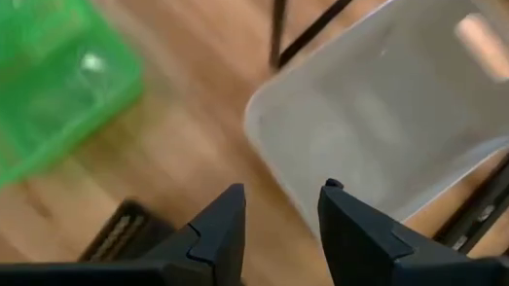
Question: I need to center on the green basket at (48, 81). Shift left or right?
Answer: left

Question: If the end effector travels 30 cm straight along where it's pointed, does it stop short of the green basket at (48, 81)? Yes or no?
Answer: no

